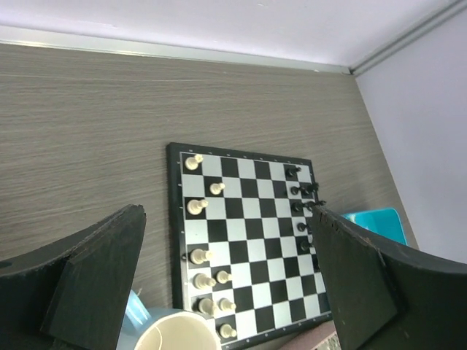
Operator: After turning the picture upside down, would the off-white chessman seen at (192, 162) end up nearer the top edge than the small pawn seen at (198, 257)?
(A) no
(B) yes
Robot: A
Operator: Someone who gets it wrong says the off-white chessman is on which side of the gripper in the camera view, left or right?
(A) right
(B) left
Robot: A
